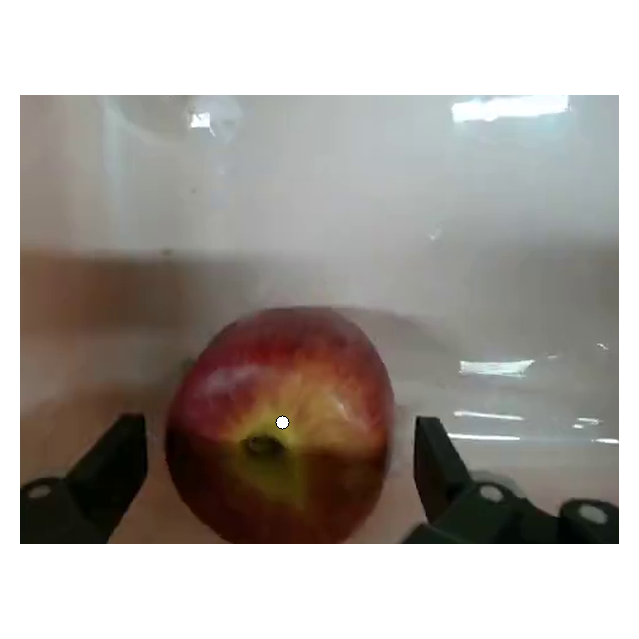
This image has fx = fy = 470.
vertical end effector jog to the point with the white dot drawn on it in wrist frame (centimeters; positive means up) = 1.1
